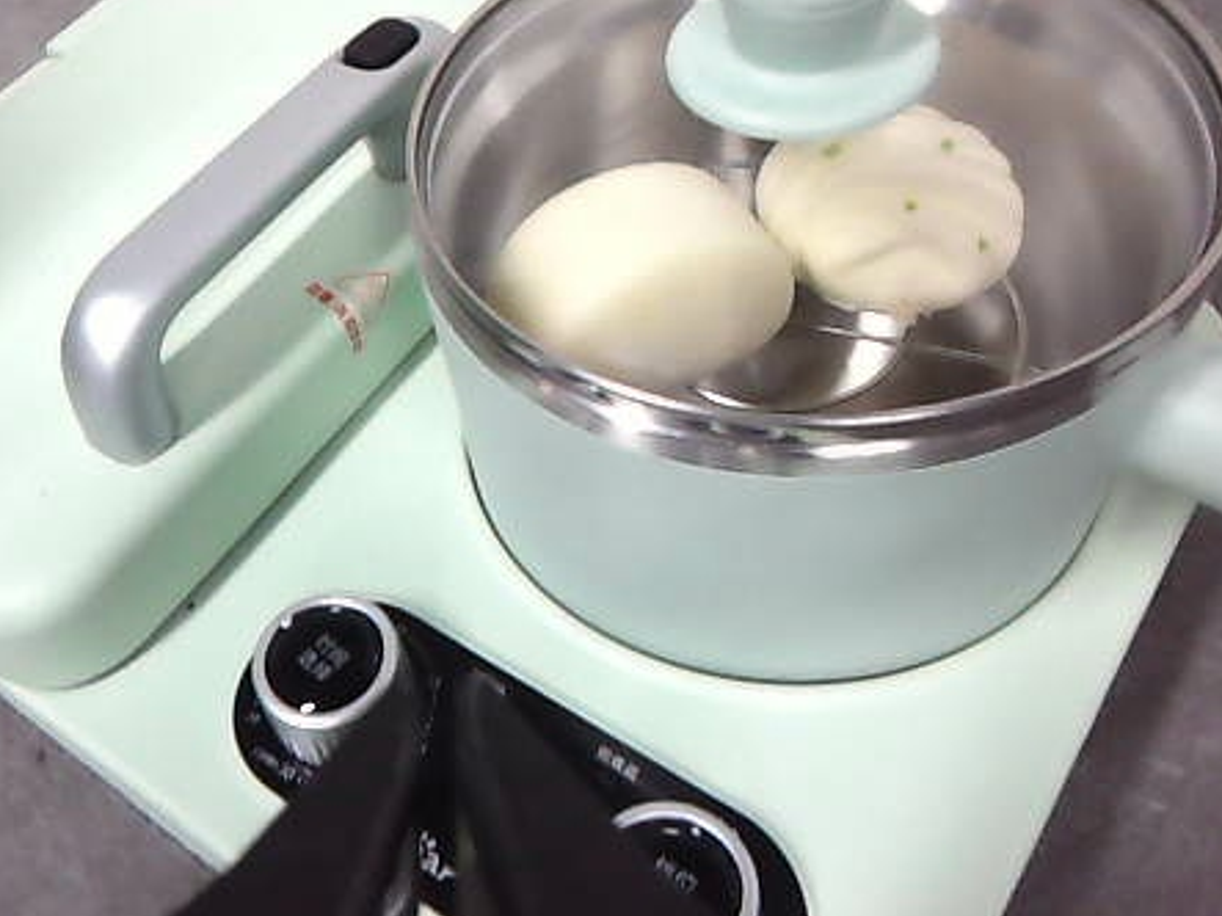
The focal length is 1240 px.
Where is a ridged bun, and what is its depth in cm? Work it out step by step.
Location: (892, 208)
Edges: (787, 250), (1015, 186)
Size in the image = sqrt((1015 - 787)**2 + (250 - 186)**2) = 237 px
Real size ~ 4.9 cm
Depth = focal length * real size / size in the image = 1240 * 4.9 / 237 = 25.6 cm
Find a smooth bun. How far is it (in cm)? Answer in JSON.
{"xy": [644, 274], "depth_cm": 25.8}
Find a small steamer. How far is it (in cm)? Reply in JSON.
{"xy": [826, 517], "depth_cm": 21.9}
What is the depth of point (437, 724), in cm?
27.3
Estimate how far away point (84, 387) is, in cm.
28.2
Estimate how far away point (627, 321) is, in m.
0.258
